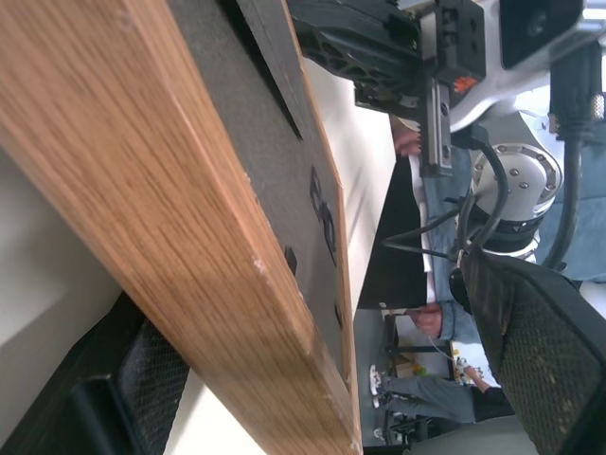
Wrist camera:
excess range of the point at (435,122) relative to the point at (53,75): 5 inches.
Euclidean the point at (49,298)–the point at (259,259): 2 inches.
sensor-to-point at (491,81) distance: 7 inches.
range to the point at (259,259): 2 inches.
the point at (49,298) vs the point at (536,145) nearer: The point at (49,298).
